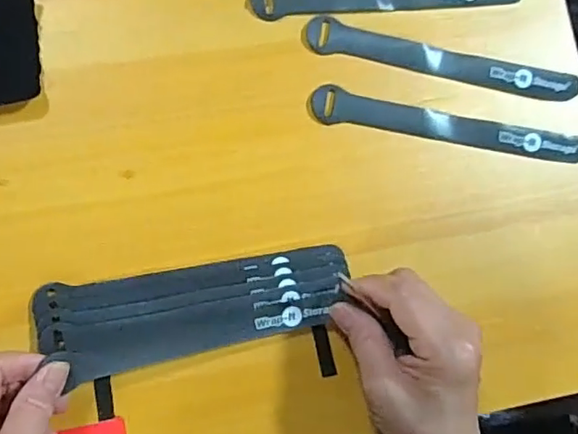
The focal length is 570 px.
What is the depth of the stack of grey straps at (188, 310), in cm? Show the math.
Endpoints: (35, 342), (342, 298)
Real size ≈ 19.7 cm
Size in the image = √((342 - 35)² + (342 - 298)²) = 310 px
Distance = focal length · real size / size in the image = 570 · 19.7 / 310 = 36.2 cm
